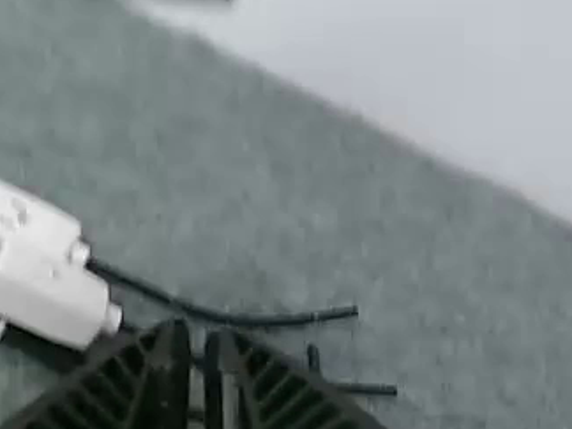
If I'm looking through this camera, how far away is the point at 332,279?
0.408 meters

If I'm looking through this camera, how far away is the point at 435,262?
0.445 meters

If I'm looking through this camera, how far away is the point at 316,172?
0.462 meters

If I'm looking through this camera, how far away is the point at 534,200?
0.520 meters

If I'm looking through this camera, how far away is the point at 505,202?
0.509 meters

